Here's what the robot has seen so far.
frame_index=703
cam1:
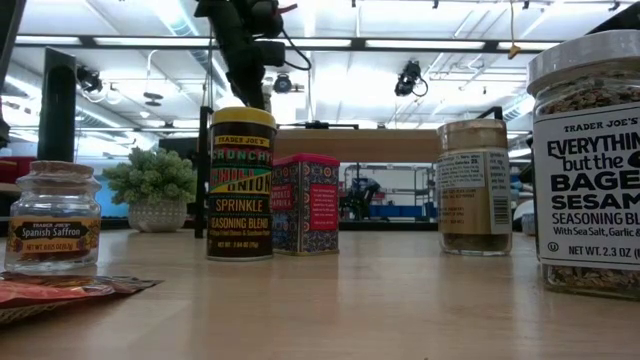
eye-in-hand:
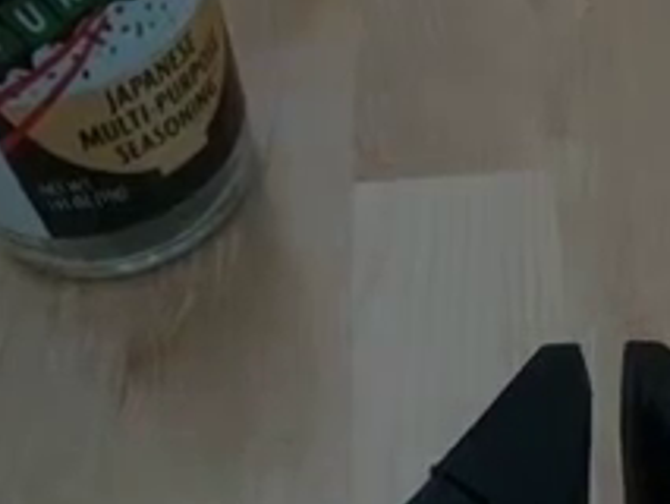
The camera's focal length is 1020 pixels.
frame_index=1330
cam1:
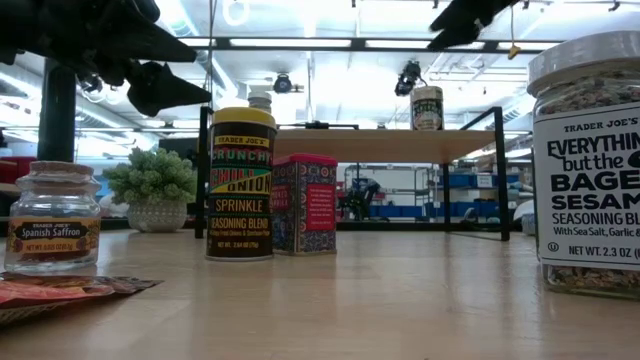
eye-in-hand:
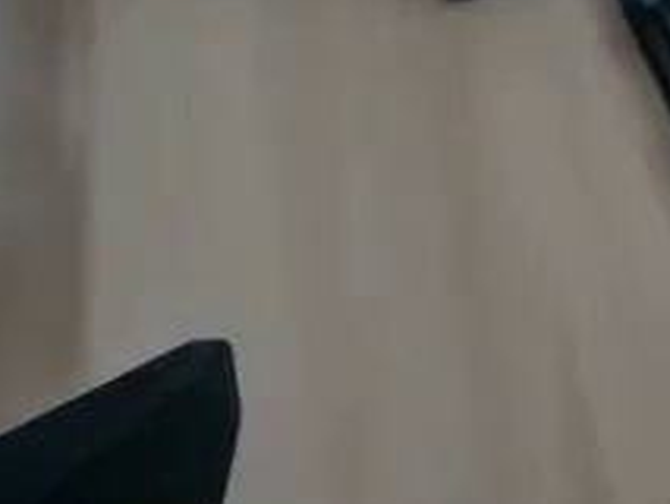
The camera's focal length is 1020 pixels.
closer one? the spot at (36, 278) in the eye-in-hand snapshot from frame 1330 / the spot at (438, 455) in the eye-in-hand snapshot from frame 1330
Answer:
The spot at (438, 455) in the eye-in-hand snapshot from frame 1330.
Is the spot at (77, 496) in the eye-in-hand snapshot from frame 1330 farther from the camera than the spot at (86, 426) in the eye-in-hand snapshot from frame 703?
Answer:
No.
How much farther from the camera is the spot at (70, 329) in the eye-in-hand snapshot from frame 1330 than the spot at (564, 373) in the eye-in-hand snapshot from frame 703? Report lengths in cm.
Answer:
41.3 cm.
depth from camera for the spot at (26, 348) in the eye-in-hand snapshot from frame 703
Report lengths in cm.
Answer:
Approx. 21.5 cm.
